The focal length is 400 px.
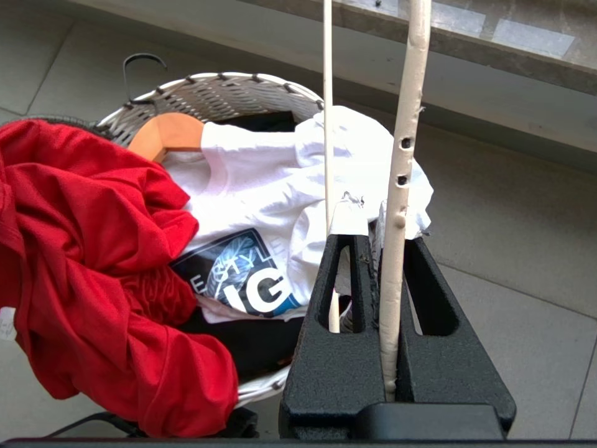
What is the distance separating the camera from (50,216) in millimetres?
365

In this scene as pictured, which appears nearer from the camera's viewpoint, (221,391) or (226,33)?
(221,391)

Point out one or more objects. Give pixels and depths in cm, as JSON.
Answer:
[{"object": "garment", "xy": [73, 261], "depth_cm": 35.9}]

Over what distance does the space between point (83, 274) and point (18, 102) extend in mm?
797

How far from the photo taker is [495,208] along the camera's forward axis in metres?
0.670

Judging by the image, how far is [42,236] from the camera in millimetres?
356

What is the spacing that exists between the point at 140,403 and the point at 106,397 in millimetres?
38

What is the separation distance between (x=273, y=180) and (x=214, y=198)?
0.080 meters

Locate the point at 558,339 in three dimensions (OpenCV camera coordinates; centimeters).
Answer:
(41.9, 18.6, 61.2)

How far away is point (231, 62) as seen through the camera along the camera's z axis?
0.820m

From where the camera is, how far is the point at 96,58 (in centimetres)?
91.4

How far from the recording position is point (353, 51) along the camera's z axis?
1.925 feet

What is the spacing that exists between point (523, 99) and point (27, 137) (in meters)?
0.575

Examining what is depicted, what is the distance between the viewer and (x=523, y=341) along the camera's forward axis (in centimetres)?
62.3

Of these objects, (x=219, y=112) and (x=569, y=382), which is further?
(x=569, y=382)

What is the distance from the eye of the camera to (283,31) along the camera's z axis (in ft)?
2.021

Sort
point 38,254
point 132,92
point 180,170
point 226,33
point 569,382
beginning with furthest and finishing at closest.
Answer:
point 132,92
point 226,33
point 569,382
point 180,170
point 38,254

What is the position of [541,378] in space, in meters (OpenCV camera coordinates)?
(0.389, 0.246, 0.608)
